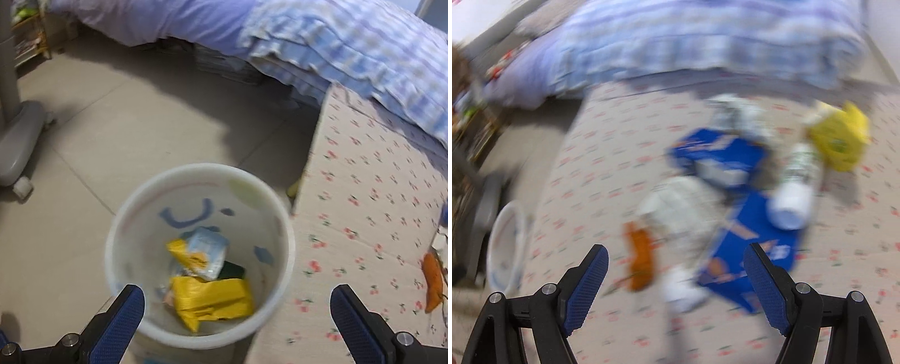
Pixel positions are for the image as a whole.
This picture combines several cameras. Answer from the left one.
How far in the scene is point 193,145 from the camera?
730 mm

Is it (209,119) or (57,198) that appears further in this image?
(209,119)

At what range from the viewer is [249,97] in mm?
894

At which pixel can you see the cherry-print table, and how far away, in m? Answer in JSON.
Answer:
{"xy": [360, 254], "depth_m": 0.235}

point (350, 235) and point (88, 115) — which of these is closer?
point (350, 235)

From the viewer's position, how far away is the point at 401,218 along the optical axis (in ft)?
0.889

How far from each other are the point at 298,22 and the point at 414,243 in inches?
17.42

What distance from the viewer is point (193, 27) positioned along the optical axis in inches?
25.32

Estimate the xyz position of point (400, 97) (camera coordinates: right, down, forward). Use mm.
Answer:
(307, -165, 344)

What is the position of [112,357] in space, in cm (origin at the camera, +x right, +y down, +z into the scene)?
(-4.3, 6.2, 6.7)

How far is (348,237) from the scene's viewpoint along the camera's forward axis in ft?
0.808

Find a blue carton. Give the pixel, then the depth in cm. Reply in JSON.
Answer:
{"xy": [208, 250], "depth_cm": 34.2}

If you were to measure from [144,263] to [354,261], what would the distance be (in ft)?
0.826

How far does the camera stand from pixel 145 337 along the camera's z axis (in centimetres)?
32.7

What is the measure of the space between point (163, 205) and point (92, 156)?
19.99 inches

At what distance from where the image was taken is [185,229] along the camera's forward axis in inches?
14.33

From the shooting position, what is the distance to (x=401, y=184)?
0.307 meters

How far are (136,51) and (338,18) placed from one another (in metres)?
1.005

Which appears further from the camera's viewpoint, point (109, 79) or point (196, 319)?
point (109, 79)

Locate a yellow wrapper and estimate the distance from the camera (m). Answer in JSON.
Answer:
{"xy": [210, 299], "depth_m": 0.290}

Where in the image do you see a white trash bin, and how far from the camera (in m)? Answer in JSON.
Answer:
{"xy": [149, 194], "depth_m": 0.278}
